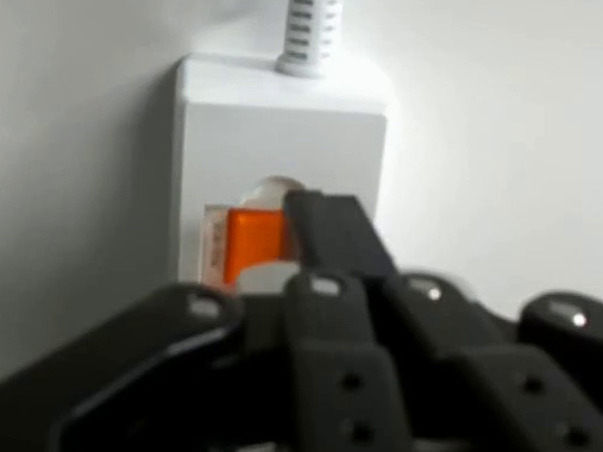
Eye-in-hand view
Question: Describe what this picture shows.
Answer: Black gripper fingers are reaching toward an orange switch on a white power strip with a cord coming out of its end.

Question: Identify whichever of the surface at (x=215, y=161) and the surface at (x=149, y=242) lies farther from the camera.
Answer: The surface at (x=149, y=242).

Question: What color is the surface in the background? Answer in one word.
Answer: White

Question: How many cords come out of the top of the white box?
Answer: Just one

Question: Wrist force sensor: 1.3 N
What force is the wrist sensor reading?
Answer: The wrist force sensor reads 1.3 N.

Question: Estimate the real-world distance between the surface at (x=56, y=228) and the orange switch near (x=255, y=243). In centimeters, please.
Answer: Roughly 7.2 cm.

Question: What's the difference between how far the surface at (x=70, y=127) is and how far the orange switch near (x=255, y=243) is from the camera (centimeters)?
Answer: Roughly 3.1 cm.

